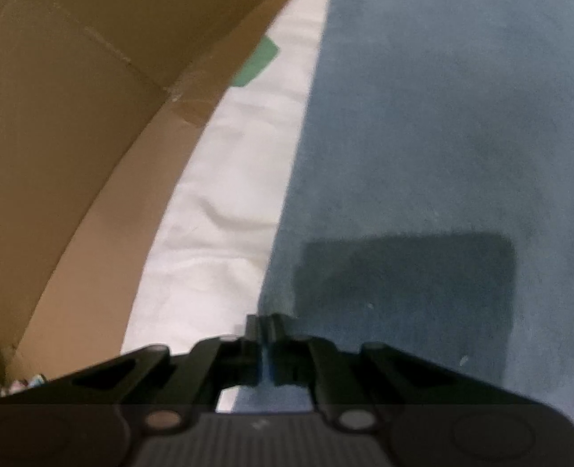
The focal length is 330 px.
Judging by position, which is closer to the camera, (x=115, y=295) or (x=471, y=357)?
(x=471, y=357)

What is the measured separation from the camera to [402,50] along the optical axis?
18.5cm

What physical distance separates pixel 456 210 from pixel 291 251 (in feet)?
0.302

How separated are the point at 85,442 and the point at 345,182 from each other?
165mm

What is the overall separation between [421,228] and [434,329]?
5.2cm

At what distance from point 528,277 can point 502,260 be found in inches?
0.75

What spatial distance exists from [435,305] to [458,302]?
0.013m

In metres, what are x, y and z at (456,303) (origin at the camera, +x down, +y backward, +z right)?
(0.035, -0.152, 0.087)

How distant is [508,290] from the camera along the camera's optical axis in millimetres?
146

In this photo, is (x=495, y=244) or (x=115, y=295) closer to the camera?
(x=495, y=244)

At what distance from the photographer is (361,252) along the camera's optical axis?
0.170 m

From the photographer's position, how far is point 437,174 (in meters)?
0.167

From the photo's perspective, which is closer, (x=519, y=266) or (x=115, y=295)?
(x=519, y=266)

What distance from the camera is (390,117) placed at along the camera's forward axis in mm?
179

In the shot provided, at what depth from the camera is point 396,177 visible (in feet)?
0.567

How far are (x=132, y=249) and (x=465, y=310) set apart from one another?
0.693 ft

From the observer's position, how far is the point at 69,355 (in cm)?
21.5

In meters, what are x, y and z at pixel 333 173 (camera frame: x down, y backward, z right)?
(-0.033, -0.181, 0.026)

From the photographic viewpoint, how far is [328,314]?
164mm

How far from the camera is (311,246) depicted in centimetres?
17.5

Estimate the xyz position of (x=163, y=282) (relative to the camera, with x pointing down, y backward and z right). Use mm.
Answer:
(29, -184, -72)
